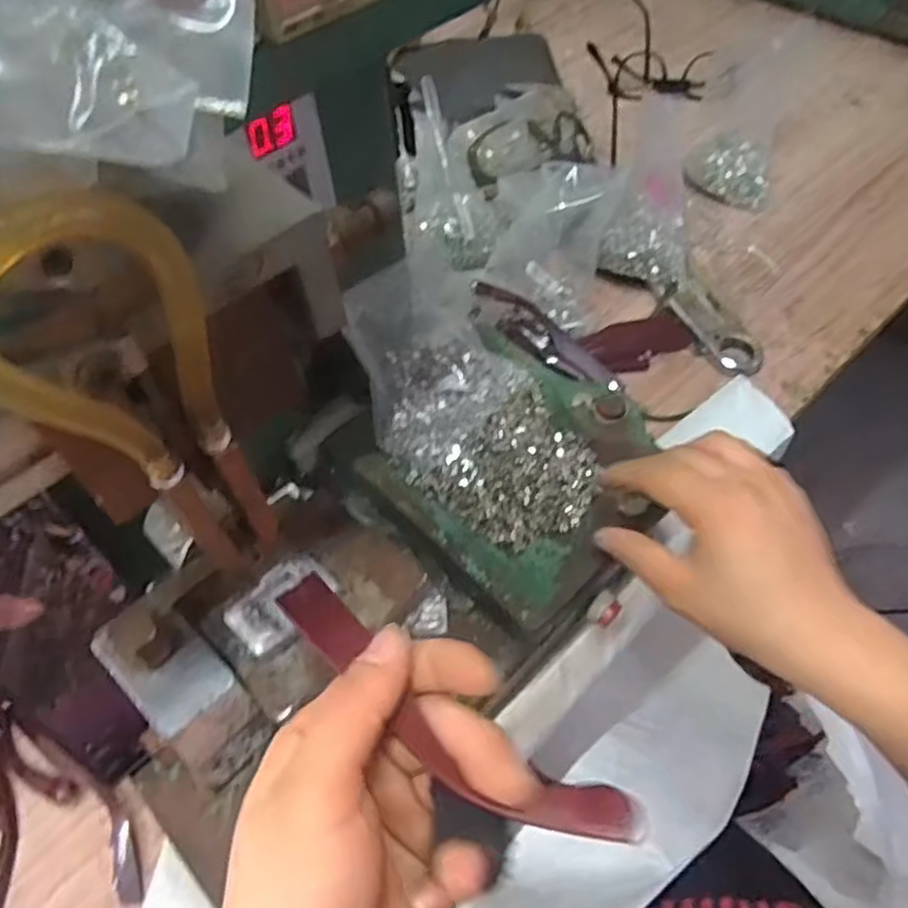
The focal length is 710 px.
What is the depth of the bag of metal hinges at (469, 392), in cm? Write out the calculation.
Edge pixels: (344, 302), (585, 517)
Actual size ≈ 19.9 cm
Apparent size = sqrt((585 - 344)^2 + (517 - 302)^2) = 323 px
Depth = focal length * actual size / apparent size = 710 * 19.9 / 323 = 43.7 cm
